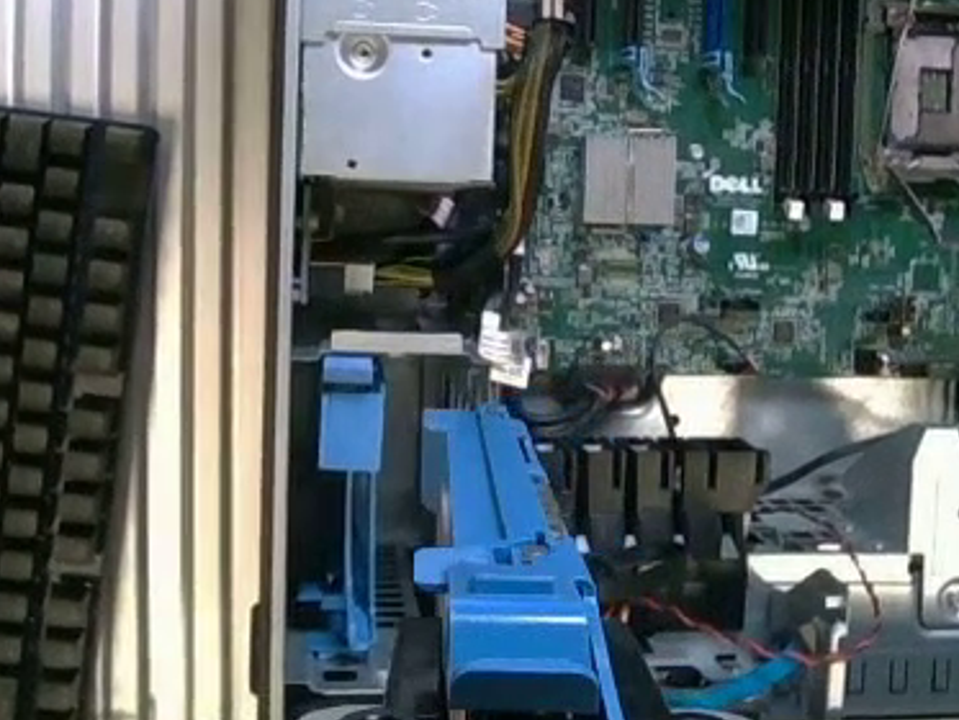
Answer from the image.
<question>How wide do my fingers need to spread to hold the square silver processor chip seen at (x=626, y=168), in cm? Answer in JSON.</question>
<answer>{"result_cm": 4.3}</answer>
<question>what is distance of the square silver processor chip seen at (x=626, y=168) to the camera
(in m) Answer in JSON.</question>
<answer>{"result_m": 0.478}</answer>
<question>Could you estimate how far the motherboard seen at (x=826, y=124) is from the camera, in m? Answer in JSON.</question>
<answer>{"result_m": 0.494}</answer>
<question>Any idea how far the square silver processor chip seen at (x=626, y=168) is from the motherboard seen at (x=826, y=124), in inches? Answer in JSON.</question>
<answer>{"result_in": 4.1}</answer>
